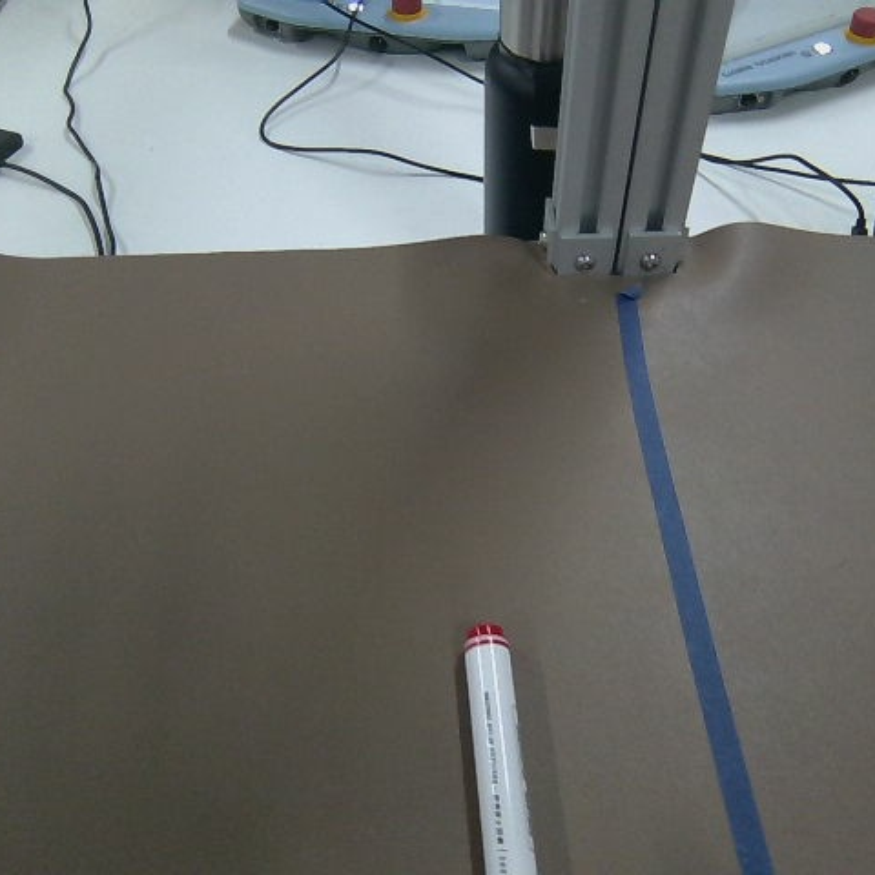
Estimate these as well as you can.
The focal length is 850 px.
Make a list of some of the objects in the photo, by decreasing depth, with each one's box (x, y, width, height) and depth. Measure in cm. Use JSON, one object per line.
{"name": "black cylinder", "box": [485, 44, 76, 197], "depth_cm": 40.7}
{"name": "blue tape strip", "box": [618, 288, 157, 587], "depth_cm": 26.2}
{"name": "white marker", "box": [465, 623, 71, 252], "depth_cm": 26.2}

